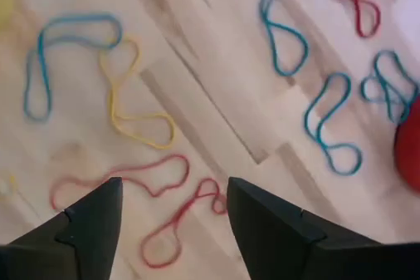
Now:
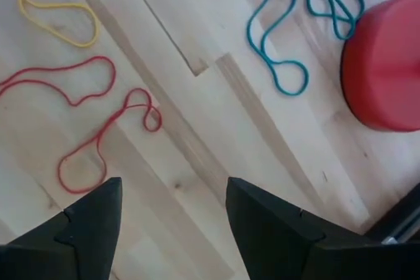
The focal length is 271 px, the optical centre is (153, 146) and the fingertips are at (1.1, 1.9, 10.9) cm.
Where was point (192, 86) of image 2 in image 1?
[254, 173]
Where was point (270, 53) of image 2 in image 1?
[325, 138]
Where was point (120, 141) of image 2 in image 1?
[192, 224]
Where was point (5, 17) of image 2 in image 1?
[101, 129]
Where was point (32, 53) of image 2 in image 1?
[122, 156]
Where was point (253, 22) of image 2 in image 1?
[310, 113]
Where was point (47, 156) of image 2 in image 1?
[133, 239]
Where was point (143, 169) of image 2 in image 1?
[212, 246]
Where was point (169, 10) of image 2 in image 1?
[235, 109]
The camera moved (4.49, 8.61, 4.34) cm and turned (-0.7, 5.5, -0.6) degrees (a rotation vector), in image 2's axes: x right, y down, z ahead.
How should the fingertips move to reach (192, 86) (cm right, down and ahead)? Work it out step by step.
Match in image 1: (254, 173)
Lens distortion: small
Without the rotation = (254, 173) rotated by (0.7, -5.5, 0.6) degrees = (225, 170)
Shift in y = 170 - 86 = 84 px
Pixels from centre = 170 - 146 = 24 px
Depth = (focal length * move down - pixels from centre * move ahead) / shift = (271 * 8.61 - 24 * 4.34) / 84 = (2333.31 - 104.16) / 84 = 2229.15 / 84 = 26.5 cm
Right of the camera = (x - centre x) * depth / focal length = (192 - 153) * 26.5 / 271 = 3.8 cm
Down from the camera = (y - centre y) * depth / focal length = (86 - 146) * 26.5 / 271 = -5.9 cm
Offset = (right, down, depth) - fingertips = (3.8, -5.9, 26.5) - (1.1, 1.9, 10.9) = (2.7, -7.8, 15.6) cm
Between the fingers? no
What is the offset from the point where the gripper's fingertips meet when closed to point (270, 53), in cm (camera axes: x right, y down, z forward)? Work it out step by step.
Match in image 1: (325, 138)
Lens distortion: small
Without the rotation = (325, 138) rotated by (0.7, -5.5, 0.6) degrees = (291, 137)
Shift in y = 137 - 53 = 84 px
Pixels from centre = 137 - 146 = -9 px
Depth = (focal length * move down - pixels from centre * move ahead) / shift = (271 * 8.61 - (-9) * 4.34) / 84 = (2333.31 - (-39.06)) / 84 = 2372.37 / 84 = 28.2 cm
Right of the camera = (x - centre x) * depth / focal length = (270 - 153) * 28.2 / 271 = 12.2 cm
Down from the camera = (y - centre y) * depth / focal length = (53 - 146) * 28.2 / 271 = -9.7 cm
Offset = (right, down, depth) - fingertips = (12.2, -9.7, 28.2) - (1.1, 1.9, 10.9) = (11.1, -11.6, 17.3) cm
Between the fingers? no
